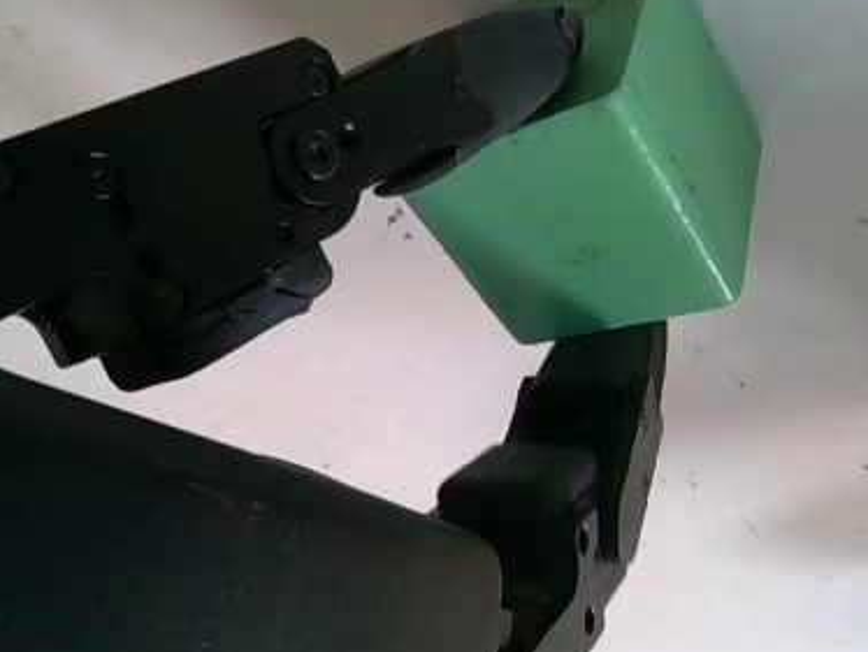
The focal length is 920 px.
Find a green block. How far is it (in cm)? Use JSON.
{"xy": [599, 221], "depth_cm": 15.9}
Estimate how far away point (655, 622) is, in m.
0.381
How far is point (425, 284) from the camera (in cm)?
25.2
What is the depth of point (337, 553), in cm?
7.6
